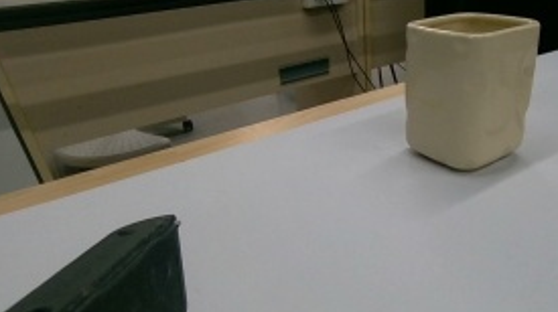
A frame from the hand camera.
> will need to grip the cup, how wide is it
0.099 m.
